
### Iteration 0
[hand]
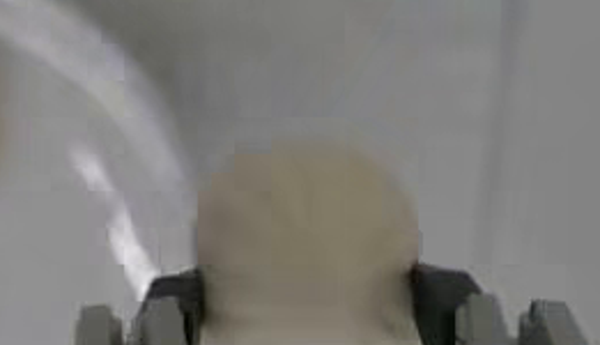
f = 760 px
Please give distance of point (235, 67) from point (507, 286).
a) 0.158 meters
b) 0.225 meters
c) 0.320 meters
b)
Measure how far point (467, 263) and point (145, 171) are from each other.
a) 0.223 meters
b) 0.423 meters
a)

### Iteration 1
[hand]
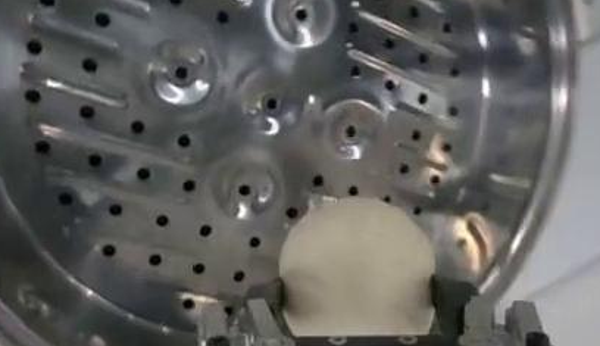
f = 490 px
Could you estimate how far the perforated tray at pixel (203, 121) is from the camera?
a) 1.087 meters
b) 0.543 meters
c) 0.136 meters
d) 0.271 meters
d)

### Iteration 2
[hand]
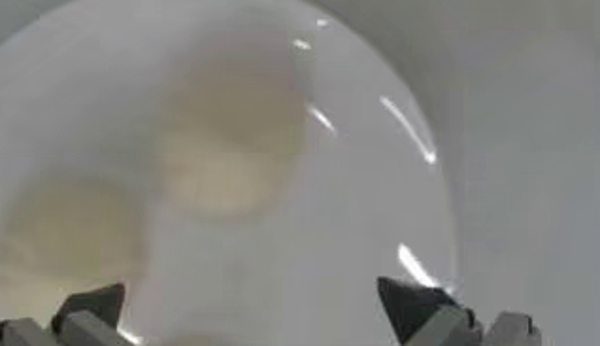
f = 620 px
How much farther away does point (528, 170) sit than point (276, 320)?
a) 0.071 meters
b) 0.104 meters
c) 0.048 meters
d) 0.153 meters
a)

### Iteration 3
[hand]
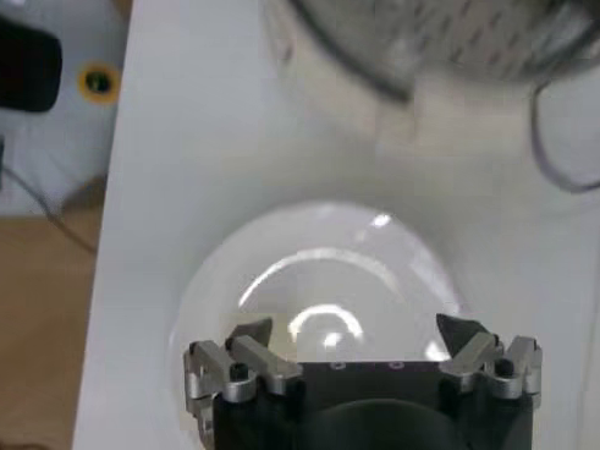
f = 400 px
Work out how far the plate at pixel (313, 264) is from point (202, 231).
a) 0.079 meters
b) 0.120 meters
b)

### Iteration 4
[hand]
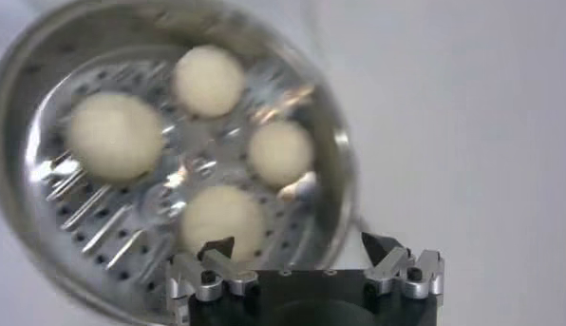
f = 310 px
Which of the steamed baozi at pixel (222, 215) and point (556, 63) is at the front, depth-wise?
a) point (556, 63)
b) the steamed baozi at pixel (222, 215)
b)
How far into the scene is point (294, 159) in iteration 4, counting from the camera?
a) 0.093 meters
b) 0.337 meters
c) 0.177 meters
b)
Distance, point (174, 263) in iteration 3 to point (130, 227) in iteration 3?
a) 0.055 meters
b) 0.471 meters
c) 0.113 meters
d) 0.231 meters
a)
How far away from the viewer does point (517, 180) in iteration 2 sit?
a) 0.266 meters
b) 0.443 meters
b)
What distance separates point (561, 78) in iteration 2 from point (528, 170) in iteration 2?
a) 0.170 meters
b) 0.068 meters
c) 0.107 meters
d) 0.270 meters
b)
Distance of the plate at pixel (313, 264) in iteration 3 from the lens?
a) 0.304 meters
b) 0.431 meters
b)
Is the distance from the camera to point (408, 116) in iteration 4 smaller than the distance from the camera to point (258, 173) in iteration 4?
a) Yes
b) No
b)
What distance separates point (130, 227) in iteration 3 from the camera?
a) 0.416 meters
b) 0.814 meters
a)
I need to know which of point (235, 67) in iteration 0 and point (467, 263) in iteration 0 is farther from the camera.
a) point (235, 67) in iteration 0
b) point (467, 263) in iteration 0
b)
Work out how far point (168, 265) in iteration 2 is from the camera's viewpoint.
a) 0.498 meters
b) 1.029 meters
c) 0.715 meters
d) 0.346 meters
d)
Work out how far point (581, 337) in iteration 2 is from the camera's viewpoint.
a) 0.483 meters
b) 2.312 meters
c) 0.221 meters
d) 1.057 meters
a)
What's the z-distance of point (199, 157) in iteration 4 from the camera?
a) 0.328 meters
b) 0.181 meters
a)
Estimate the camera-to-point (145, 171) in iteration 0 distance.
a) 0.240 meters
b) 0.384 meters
b)
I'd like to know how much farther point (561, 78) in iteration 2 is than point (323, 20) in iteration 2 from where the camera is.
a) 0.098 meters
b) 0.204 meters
a)
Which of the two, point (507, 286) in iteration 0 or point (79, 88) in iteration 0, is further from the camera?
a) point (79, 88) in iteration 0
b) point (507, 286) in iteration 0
b)
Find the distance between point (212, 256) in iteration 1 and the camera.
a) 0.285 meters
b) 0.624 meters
a)
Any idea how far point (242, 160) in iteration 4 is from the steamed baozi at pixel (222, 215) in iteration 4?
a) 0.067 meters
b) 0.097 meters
b)
